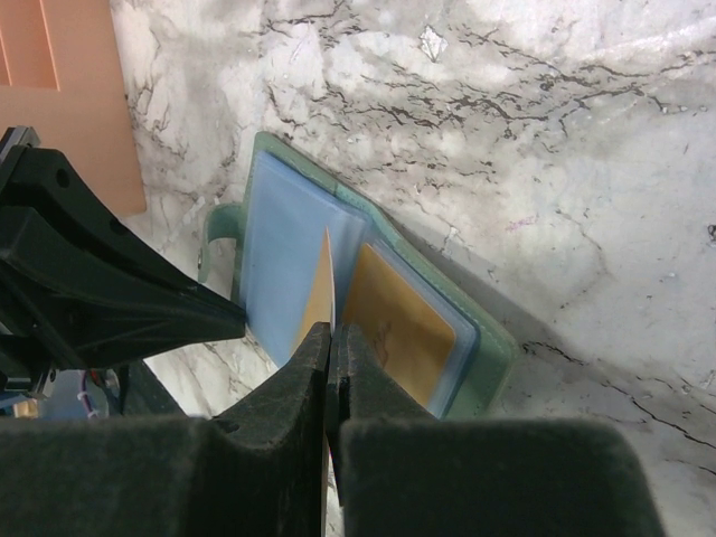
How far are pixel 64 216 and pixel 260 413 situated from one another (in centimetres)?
15.8

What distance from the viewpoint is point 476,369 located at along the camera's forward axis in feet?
0.471

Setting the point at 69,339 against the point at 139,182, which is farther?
the point at 139,182

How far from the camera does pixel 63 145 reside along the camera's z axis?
31.1 cm

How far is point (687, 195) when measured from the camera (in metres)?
0.114

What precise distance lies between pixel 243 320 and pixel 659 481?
189mm

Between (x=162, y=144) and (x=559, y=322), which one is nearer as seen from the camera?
(x=559, y=322)

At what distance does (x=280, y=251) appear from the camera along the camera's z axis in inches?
8.59

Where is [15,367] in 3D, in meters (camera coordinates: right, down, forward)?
(-0.148, 0.043, 0.207)

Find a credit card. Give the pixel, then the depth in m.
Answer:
[326,285], 0.192 m

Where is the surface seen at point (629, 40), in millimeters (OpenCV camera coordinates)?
(66, -56, 117)

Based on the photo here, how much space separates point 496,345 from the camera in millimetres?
140

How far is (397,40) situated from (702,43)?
0.091m

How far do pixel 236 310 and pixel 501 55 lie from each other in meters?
0.171

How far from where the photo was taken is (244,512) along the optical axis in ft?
0.127

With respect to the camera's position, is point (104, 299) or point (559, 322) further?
point (104, 299)

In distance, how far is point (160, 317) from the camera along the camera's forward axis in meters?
0.227

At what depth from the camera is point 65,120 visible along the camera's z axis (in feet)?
1.025
